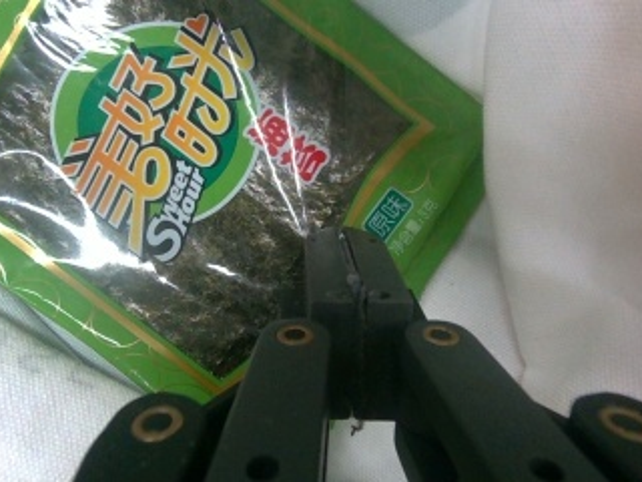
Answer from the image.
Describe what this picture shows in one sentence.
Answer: A black gripper is over a green packet of seaweed with Chinese writing and the words "Sweet Hour", lying on white fabric.
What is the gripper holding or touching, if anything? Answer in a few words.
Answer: Apparently touching the seaweed packet
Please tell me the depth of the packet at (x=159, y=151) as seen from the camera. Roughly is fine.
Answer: 109 millimetres.
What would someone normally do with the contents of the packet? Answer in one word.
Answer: Eat
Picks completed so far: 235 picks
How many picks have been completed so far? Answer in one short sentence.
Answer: 235 picks have been completed so far.
